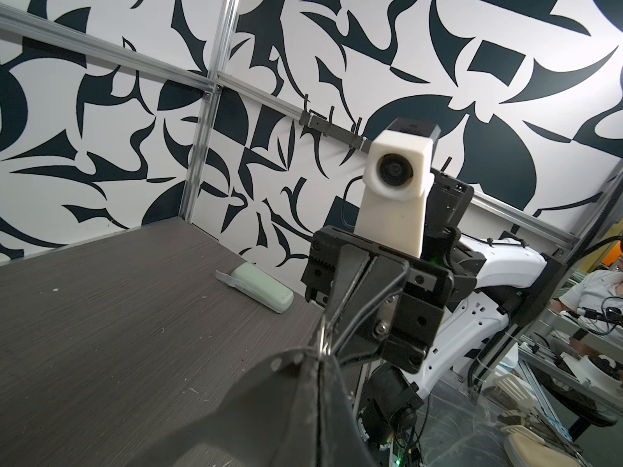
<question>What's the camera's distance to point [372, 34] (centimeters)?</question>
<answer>about 62.5 centimeters</answer>
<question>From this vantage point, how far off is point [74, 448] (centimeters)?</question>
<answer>about 35.2 centimeters</answer>
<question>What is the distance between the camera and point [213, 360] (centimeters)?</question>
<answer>about 52.0 centimeters</answer>
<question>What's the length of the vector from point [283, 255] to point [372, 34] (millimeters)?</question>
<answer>about 631 millimeters</answer>
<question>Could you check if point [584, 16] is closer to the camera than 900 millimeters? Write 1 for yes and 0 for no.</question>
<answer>1</answer>
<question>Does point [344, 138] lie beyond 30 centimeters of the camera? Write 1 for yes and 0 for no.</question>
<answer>1</answer>
